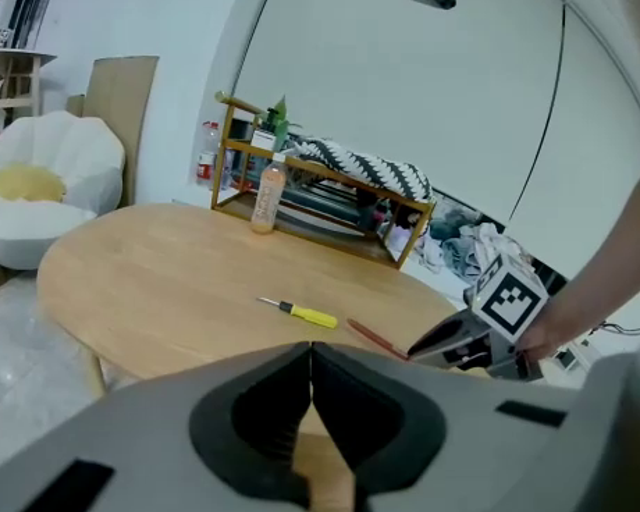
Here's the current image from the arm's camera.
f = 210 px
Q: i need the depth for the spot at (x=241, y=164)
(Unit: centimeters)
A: Depth: 134.3 cm.
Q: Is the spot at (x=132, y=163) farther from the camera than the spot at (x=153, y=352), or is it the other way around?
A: It would be the spot at (x=132, y=163).
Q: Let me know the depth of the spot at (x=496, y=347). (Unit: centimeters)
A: About 19.4 cm from the camera.
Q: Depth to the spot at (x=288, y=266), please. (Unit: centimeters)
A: I'd estimate 48.6 cm.
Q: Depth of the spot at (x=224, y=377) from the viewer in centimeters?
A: Looks like 6.9 cm.
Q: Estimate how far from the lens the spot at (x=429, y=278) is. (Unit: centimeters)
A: The spot at (x=429, y=278) sits about 103.5 cm away.
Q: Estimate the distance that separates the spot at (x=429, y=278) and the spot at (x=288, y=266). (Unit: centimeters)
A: approx 85.1 cm
